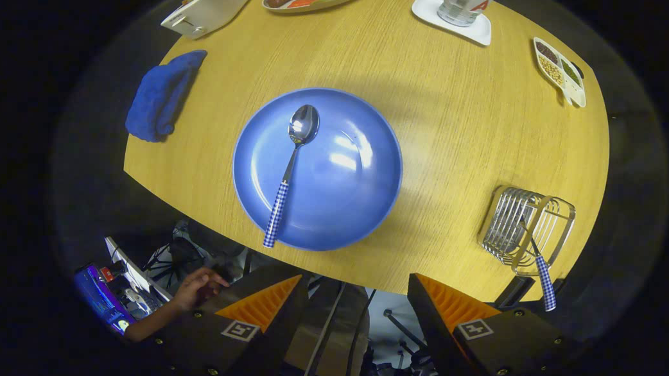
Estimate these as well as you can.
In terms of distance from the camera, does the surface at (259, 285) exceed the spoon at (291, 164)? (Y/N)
Y.
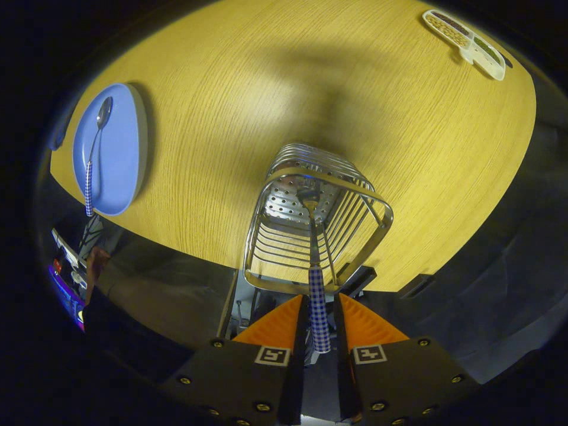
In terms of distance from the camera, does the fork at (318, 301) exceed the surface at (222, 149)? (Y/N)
N.
